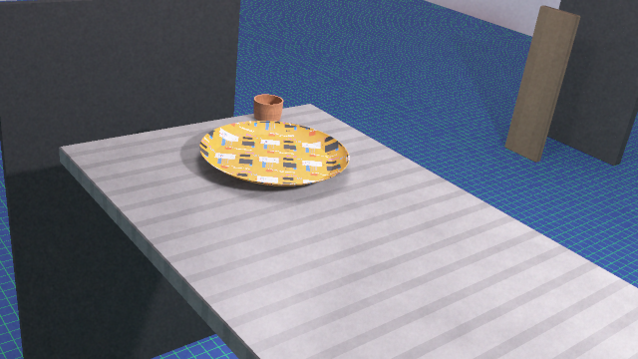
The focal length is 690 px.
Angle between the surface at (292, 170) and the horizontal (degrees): 0
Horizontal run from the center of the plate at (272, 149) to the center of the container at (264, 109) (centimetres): 20.0
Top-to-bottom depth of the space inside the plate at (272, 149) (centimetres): 1.7
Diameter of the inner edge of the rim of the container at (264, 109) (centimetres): 5.3
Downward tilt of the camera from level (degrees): 27
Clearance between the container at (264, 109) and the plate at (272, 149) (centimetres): 4.3
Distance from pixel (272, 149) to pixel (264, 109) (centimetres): 13.6
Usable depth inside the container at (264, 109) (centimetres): 3.5
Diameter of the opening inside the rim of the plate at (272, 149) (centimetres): 25.3
